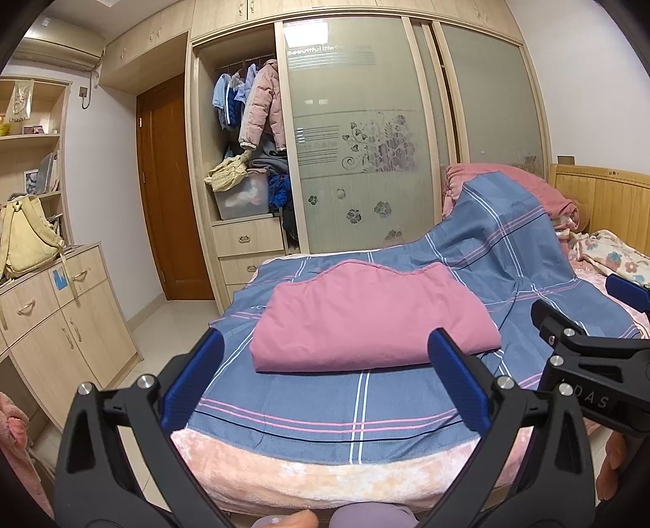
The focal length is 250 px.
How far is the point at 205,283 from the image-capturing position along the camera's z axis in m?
2.014

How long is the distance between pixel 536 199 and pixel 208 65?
2.044 metres

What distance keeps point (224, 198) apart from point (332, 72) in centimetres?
96.5

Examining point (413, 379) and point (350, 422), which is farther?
point (413, 379)

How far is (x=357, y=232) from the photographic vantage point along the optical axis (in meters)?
1.366

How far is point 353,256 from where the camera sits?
1.187 m

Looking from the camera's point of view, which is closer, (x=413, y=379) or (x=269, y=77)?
(x=413, y=379)

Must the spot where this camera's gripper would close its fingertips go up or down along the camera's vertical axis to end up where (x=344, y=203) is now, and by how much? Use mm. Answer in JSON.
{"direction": "up", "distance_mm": 338}

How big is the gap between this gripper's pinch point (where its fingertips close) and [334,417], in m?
0.320

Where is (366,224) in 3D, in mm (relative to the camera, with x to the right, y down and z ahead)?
(224, -194, 1355)

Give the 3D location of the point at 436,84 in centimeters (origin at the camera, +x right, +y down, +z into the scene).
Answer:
(65.1, -103.7, 110.6)

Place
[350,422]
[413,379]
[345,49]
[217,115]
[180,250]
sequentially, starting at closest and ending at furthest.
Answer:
1. [350,422]
2. [413,379]
3. [345,49]
4. [217,115]
5. [180,250]

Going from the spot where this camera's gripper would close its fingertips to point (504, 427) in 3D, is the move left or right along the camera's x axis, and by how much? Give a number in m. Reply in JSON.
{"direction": "right", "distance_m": 0.050}

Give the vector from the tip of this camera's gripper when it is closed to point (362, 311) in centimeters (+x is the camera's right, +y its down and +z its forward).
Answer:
(7.9, 7.7, 39.9)

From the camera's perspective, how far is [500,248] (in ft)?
2.533

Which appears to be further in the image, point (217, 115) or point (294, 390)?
point (217, 115)

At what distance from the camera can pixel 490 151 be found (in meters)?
1.206

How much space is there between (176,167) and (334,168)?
137.8 centimetres

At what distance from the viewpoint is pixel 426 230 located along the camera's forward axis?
1.367 meters

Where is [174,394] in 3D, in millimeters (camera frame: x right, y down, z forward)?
(-51, 45, 64)

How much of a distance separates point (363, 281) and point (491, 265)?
567 mm

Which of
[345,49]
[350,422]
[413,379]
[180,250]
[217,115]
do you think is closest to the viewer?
[350,422]

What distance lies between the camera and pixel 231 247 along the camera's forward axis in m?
1.451

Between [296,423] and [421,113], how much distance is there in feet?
4.841

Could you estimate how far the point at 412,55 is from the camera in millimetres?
1032

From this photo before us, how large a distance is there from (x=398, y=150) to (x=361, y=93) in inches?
14.93

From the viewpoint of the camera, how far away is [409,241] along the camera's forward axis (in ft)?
4.541
